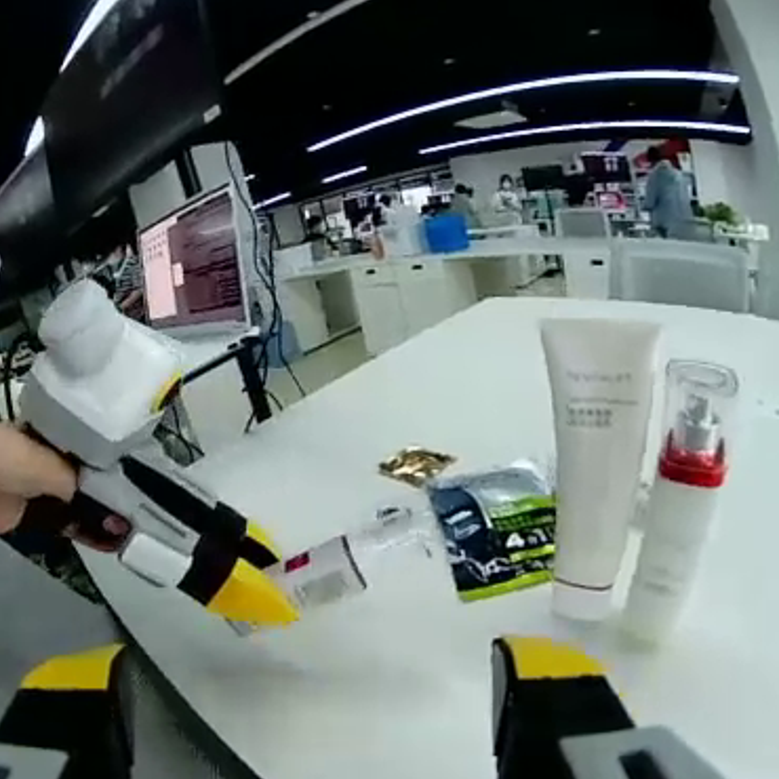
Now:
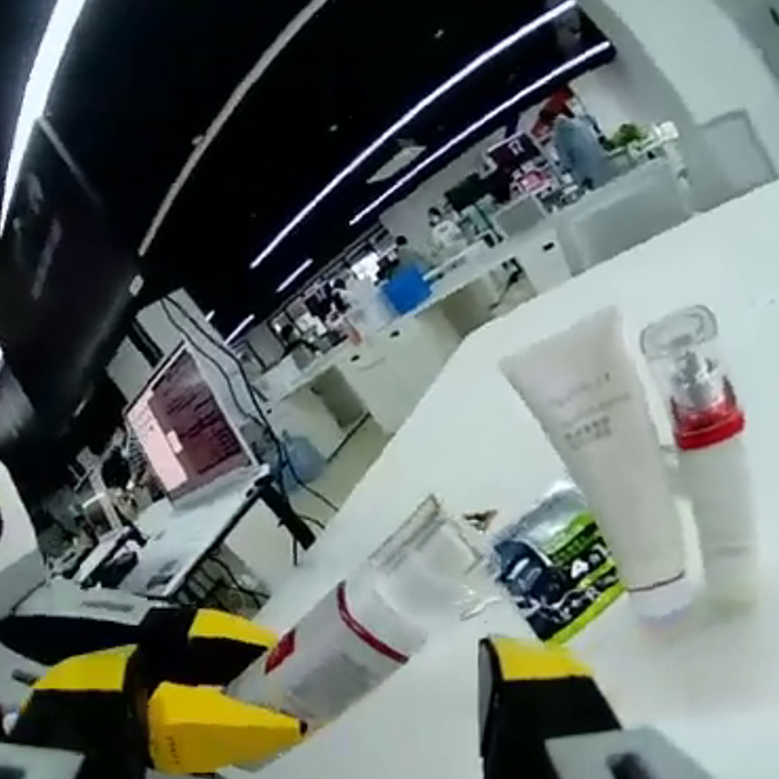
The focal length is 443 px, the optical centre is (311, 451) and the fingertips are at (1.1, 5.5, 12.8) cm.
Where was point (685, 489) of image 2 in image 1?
[644, 519]
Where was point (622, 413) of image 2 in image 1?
[625, 415]
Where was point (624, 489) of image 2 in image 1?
[597, 480]
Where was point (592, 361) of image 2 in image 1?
[621, 358]
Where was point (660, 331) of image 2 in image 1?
[684, 368]
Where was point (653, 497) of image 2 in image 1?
[617, 503]
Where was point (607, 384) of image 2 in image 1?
[625, 383]
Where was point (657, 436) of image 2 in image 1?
[644, 454]
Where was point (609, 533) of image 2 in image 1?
[565, 514]
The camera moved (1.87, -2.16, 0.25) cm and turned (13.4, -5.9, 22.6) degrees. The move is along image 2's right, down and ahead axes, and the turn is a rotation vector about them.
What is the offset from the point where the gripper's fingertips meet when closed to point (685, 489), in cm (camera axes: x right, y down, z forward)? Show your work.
Same point in image 1: (644, 519)
Lens distortion: too large to triangulate
Depth: about 15.1 cm
Right of the camera: about 17.4 cm
Down from the camera: about 1.8 cm
Offset = (right, down, depth) - fingertips = (17.4, 1.8, 15.1) - (1.1, 5.5, 12.8) = (16.3, -3.7, 2.3) cm
Would the fingertips close on that exact spot? no
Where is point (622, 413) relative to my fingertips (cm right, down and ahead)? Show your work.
Same point in image 1: (625, 415)
Lens distortion: noticeable, but triangulation still works here
Corrected for the turn = (625, 415) rotated by (-13.4, 5.9, -22.6) degrees = (668, 383)
Disparity in x = 668 - 622 = 46 px
Pixels from centre = 668 - 311 = 357 px
Depth = (focal length * move right - pixels from centre * move ahead) / disparity = (443 * 1.87 - 357 * 0.25) / 46 = (828.41 - 89.25) / 46 = 739.16 / 46 = 16.1 cm
Right of the camera: about 13.8 cm
Down from the camera: about -1.7 cm
Offset = (right, down, depth) - fingertips = (13.8, -1.7, 16.1) - (1.1, 5.5, 12.8) = (12.7, -7.2, 3.3) cm
Would the fingertips close on that exact spot? no
